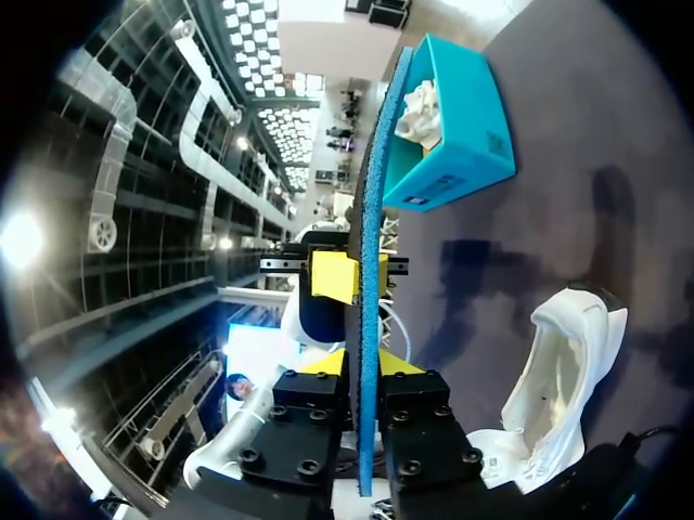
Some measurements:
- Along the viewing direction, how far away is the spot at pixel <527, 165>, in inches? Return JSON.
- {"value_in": 10.0}
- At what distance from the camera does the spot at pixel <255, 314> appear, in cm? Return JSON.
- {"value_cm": 685.9}
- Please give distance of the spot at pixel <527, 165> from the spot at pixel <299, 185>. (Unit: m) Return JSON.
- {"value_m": 8.085}
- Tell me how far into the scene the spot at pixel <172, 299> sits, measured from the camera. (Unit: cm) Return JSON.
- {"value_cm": 447.5}
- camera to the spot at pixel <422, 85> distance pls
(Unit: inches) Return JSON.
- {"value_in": 14.6}
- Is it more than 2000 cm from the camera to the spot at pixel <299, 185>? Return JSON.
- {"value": false}
